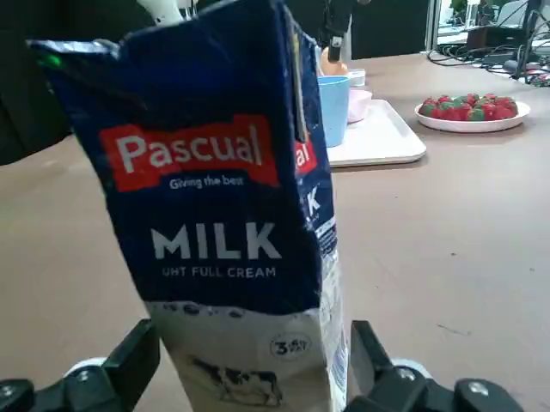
Input: Determine whether the spot at pixel (24,156) is positioned farther from the camera than the spot at pixel (25,346). True or false?
Output: true
Input: Can you see a milk carton? True or false?
Output: true
Input: Which is farther from the spot the photo was taken from, the spot at pixel (526,39) or the spot at pixel (416,141)?
Output: spot at pixel (526,39)
